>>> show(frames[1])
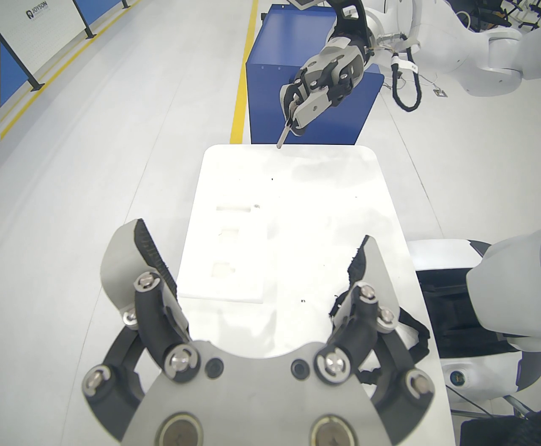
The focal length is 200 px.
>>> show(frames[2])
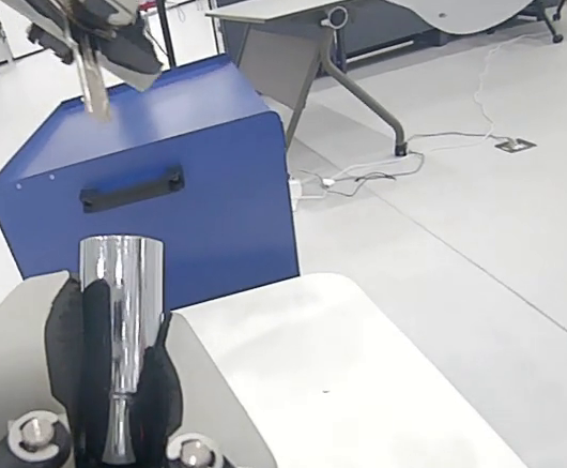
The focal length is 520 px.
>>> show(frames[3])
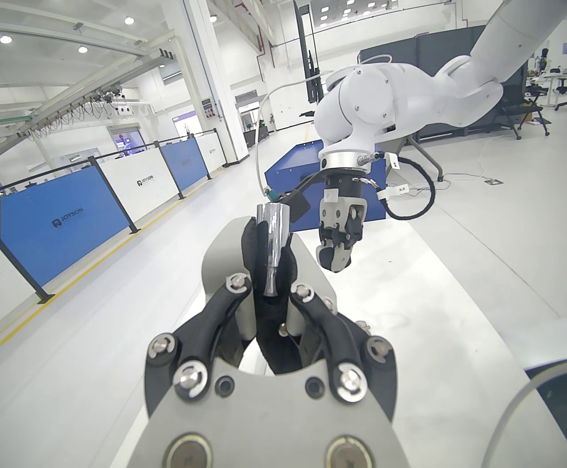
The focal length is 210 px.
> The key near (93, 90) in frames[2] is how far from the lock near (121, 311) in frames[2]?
approximately 64 millimetres
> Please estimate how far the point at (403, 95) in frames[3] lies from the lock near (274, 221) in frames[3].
approximately 291 millimetres
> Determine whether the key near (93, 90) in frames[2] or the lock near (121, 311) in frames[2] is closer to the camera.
the lock
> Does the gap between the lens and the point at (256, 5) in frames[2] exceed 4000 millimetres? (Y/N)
N
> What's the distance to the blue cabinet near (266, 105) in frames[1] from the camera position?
approximately 679 millimetres
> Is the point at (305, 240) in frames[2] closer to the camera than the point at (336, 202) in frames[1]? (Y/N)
N
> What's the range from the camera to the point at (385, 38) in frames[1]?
approximately 243 millimetres
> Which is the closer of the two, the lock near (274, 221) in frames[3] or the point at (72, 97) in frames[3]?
the lock near (274, 221) in frames[3]
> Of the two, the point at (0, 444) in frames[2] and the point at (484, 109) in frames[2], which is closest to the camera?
the point at (0, 444) in frames[2]
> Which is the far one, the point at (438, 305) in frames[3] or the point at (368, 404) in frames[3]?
the point at (438, 305) in frames[3]
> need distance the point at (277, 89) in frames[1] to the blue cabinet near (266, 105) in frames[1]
approximately 64 millimetres
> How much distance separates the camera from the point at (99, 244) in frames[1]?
approximately 1218 millimetres
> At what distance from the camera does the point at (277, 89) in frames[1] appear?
approximately 629 millimetres
